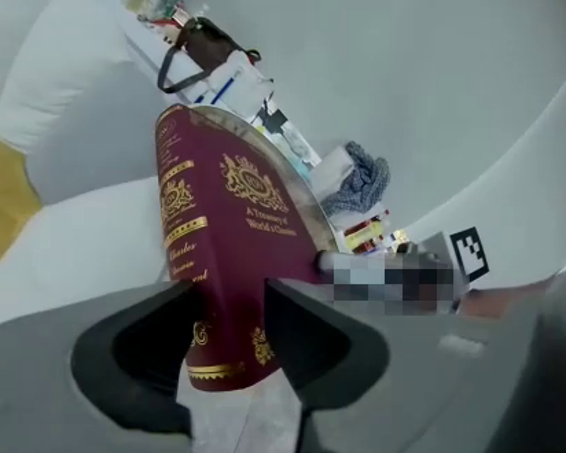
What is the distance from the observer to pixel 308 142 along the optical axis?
94.1 centimetres

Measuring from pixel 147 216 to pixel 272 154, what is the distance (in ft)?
1.76

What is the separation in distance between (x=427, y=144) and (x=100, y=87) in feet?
4.03

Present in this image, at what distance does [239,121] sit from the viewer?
57.7 cm

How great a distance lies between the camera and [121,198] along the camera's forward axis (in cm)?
28.4

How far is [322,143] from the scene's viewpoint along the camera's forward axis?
0.94 meters

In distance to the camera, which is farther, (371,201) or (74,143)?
(371,201)

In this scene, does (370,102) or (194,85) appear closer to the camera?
(194,85)

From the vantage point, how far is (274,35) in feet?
2.20

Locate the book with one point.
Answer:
[224, 231]

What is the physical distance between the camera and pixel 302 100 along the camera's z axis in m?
0.83

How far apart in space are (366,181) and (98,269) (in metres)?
0.92

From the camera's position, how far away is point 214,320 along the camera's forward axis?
10.5 cm

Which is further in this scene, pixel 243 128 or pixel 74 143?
pixel 243 128

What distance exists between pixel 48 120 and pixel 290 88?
2.947ft

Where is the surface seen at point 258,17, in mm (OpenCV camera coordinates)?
(-57, -910, 623)

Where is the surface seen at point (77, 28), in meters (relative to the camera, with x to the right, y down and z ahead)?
(-0.403, -0.388, 0.161)

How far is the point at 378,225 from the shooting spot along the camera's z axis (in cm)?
99.7
